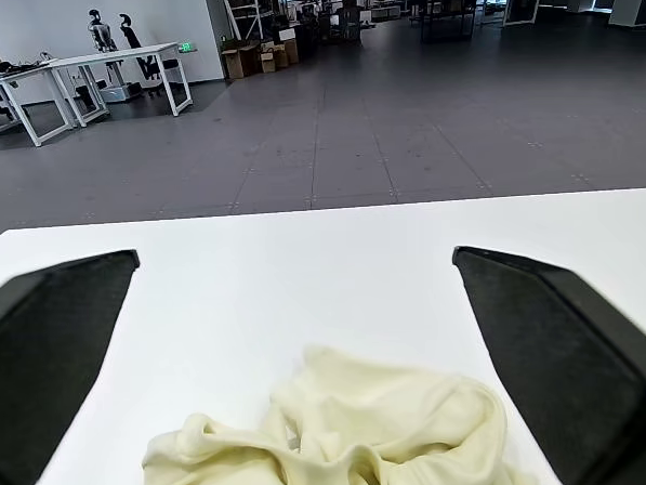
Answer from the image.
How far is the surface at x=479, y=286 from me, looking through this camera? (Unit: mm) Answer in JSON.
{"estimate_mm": 87}
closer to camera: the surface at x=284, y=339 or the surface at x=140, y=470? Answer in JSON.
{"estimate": "surface at x=140, y=470"}
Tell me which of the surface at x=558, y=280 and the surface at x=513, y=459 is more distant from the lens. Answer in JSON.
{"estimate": "surface at x=513, y=459"}
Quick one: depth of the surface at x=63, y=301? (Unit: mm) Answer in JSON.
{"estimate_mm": 69}
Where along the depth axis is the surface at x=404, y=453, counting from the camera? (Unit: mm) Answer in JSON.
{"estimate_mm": 222}
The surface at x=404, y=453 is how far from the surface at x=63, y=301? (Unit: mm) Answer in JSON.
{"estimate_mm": 231}
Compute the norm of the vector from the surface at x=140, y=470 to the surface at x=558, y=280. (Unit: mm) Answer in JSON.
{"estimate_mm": 299}
